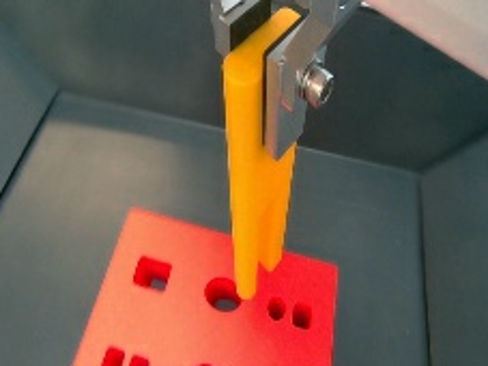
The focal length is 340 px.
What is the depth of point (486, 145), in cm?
38.4
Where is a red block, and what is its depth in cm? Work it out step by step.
Pixel: (155, 332)
Edges: (85, 336), (329, 354)
Span in pixels = √((329 − 85)² + (354 − 336)²) = 245 px
Real span ≈ 23.0 cm
Distance from the camera = focal length × real span ÷ span in pixels = 340 × 23.0 ÷ 245 = 31.9 cm
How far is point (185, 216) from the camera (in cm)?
42.4
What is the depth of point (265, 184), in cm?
17.5
